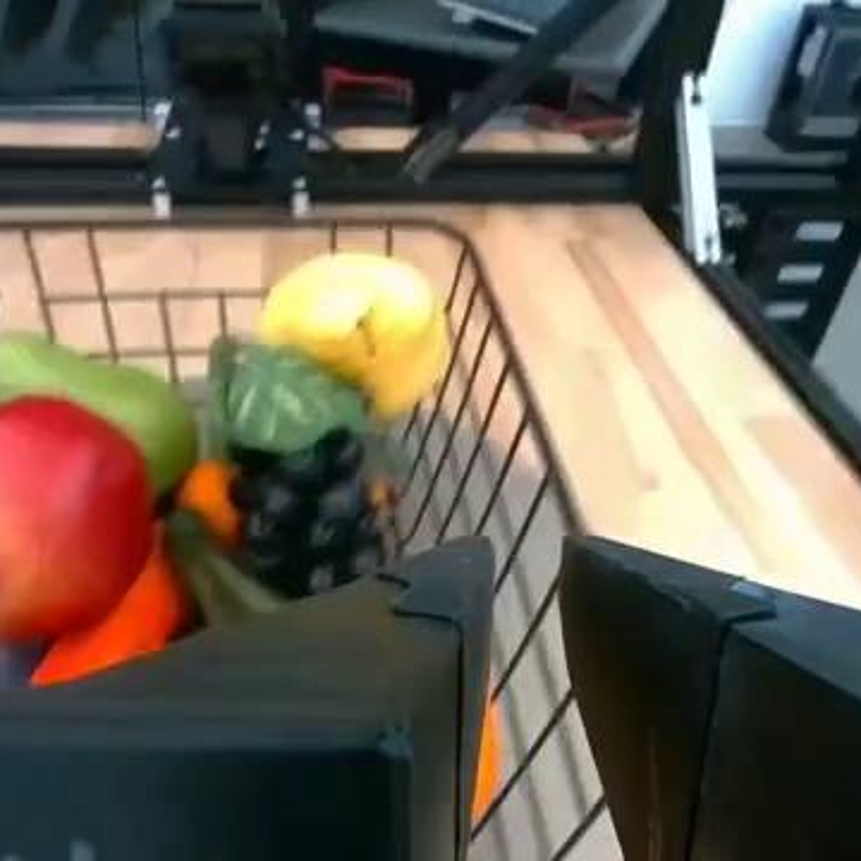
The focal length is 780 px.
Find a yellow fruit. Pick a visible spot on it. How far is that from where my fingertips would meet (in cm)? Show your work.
Where the fingertips would meet: at (530, 574), depth: about 11.0 cm
Yellow fruit: at (352, 312), depth: about 29.4 cm
Ahead = object depth - fingertip depth = 29.4 - 11.0 = 18.4 cm
Right of the fingertips: about -5.0 cm
Down from the fingertips: about -6.7 cm
Straight-line distance = sqrt(ahead^2 + right^2 + down^2) = sqrt(18.4^2 + (-5.0)^2 + (-6.7)^2) = 20.2 cm
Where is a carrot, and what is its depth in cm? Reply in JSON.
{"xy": [204, 489], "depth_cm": 28.5}
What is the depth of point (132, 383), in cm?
30.0
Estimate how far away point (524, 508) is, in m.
0.39
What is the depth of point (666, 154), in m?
0.68
